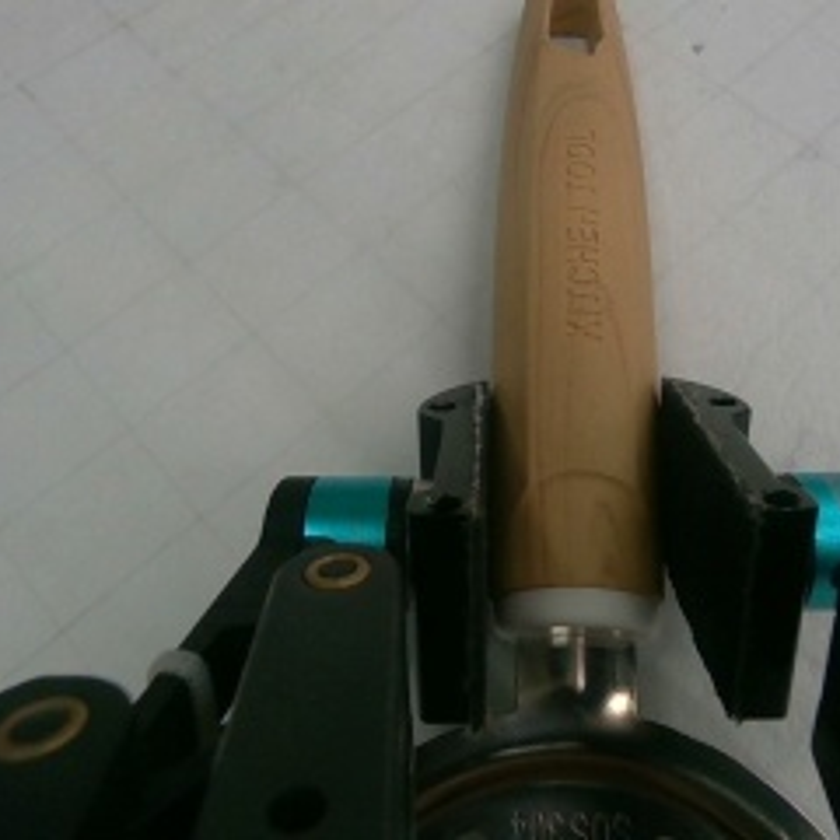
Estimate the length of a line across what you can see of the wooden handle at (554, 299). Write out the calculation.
True size ≈ 1.9 cm
Opposite edges: (498, 300), (649, 298)
Size in pixels = sqrt((649 - 498)^2 + (300 - 298)^2) = 151 px
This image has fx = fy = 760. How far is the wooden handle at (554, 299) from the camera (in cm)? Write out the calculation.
Depth = focal length * true size / size in pixels = 760 * 1.9 / 151 = 9.6 cm
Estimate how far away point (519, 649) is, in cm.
8.2
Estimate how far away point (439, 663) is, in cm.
7.2
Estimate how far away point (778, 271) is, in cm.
12.5
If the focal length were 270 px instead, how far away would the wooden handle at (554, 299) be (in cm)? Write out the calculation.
Depth = focal length * true size / size in pixels = 270 * 1.9 / 151 = 3.4 cm
